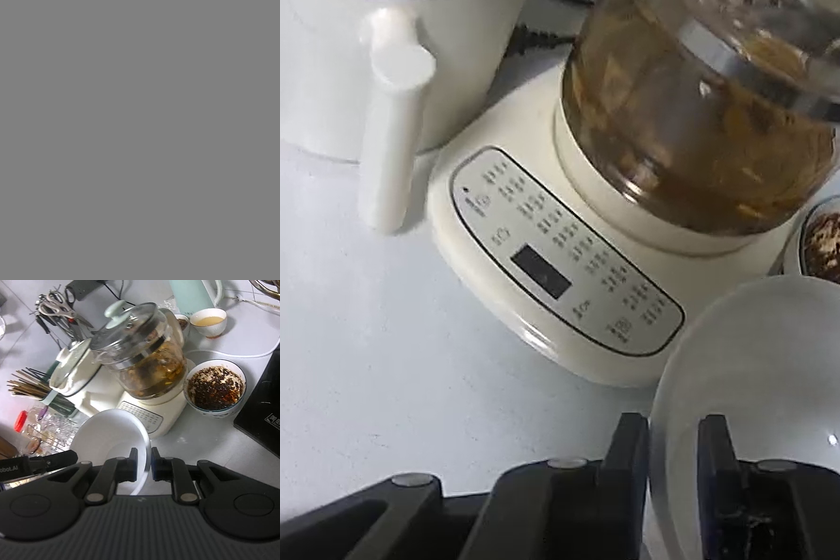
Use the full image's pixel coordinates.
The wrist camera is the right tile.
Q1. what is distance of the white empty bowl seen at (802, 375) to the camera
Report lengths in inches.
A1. 7.5 in

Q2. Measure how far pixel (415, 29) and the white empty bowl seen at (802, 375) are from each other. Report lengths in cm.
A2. 20.9 cm

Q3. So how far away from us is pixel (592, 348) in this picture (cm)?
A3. 33.2 cm

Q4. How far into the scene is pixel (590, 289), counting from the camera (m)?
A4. 0.347 m

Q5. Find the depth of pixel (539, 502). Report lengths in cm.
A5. 9.5 cm

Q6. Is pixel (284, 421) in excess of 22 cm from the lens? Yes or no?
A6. Yes

